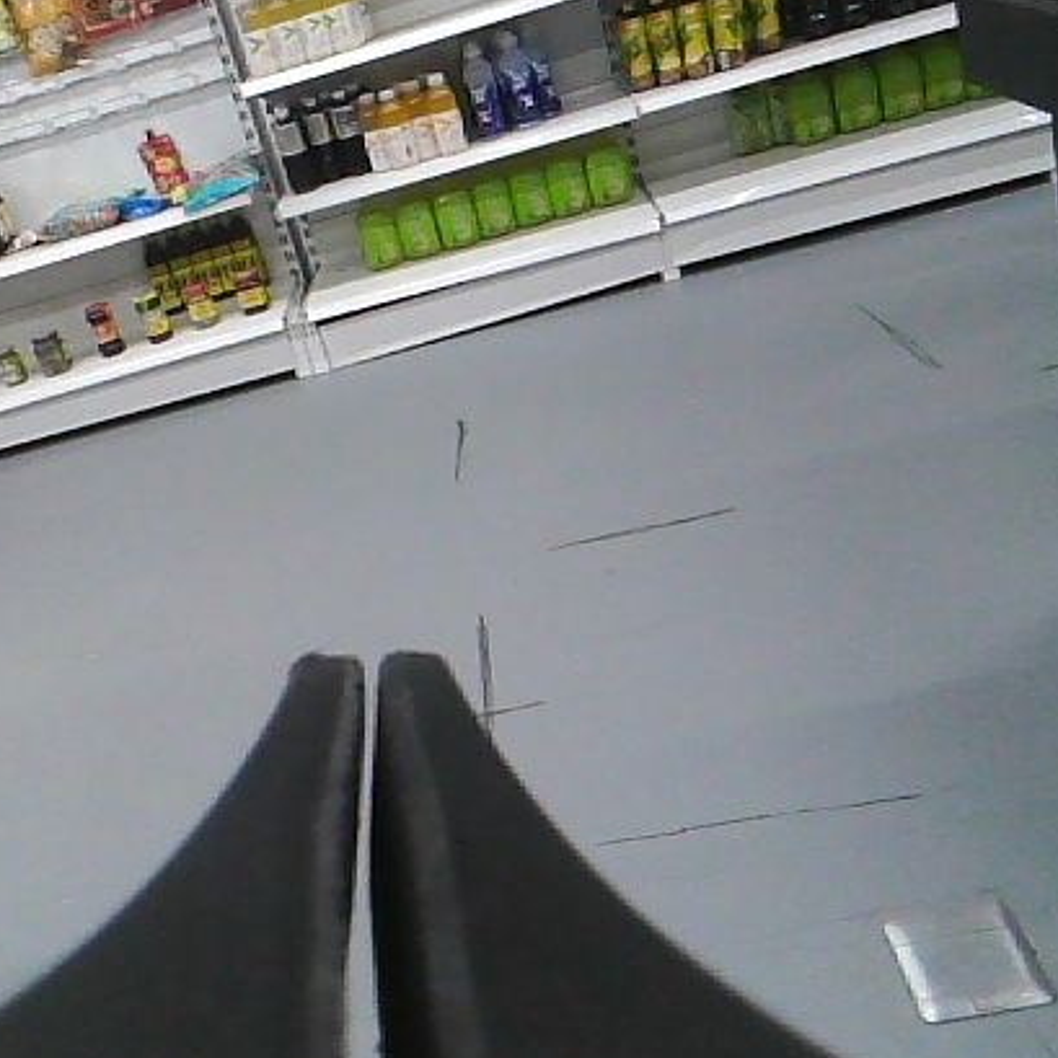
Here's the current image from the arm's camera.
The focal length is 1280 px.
A gripper closing on the floor plate near 966,958 needs an opening of about 4.6 inches.
